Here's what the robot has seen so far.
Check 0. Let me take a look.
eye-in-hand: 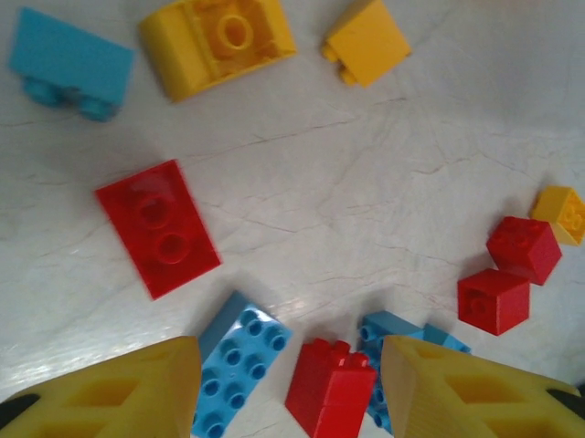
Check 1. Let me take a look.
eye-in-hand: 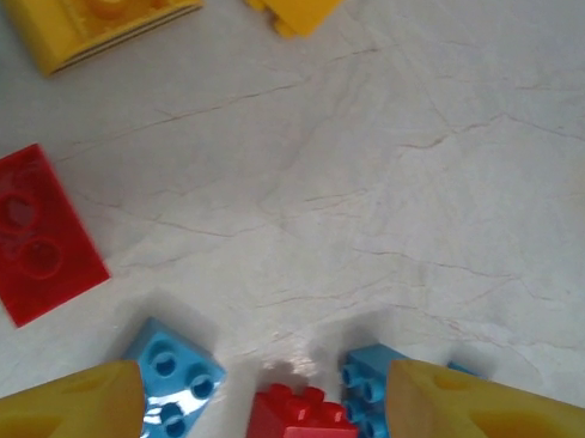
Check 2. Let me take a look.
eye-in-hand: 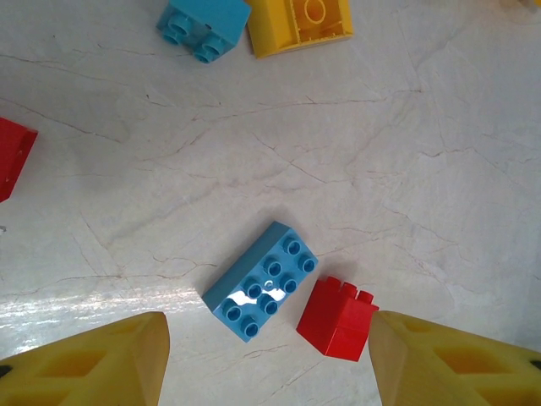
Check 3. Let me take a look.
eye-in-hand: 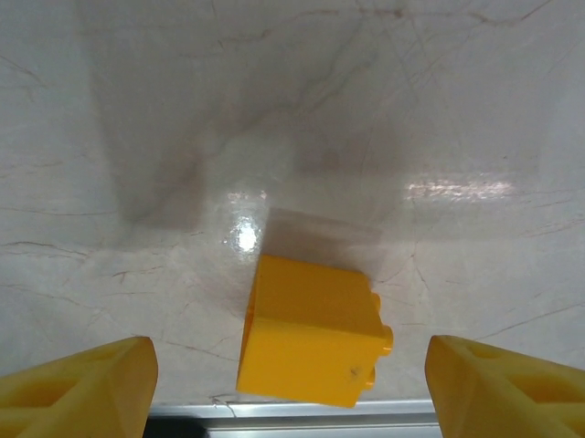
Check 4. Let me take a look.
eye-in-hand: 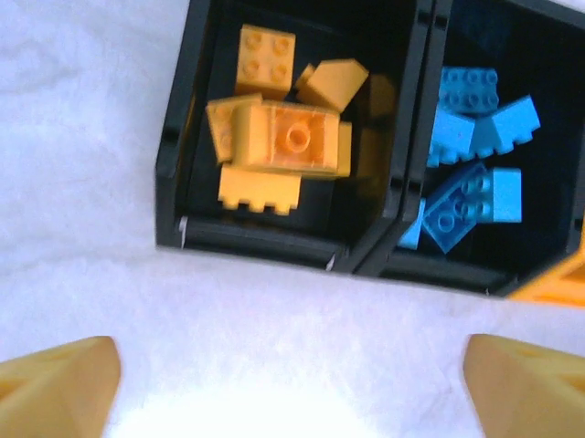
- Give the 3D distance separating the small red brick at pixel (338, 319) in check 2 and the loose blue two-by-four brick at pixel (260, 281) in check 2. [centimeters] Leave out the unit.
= 5.7
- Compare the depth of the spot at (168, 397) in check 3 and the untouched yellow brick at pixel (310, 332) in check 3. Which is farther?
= spot at (168, 397) in check 3
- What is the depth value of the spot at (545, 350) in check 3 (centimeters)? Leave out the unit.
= 14.8
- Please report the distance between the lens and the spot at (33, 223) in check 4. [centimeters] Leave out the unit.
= 21.8
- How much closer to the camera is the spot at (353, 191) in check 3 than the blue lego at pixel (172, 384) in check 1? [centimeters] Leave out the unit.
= 4.7
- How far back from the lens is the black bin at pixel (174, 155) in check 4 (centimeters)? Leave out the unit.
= 16.1
